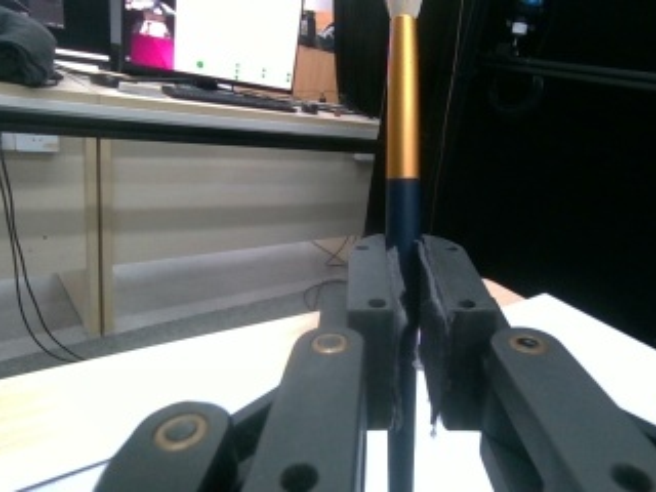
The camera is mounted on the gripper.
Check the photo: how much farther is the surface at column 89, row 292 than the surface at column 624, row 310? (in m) 0.26 metres
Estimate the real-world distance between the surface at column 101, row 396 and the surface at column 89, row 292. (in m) 1.19 metres
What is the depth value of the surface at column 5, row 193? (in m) 1.12 metres
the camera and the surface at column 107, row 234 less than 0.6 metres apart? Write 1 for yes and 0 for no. 0
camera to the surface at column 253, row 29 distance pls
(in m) 1.65 metres
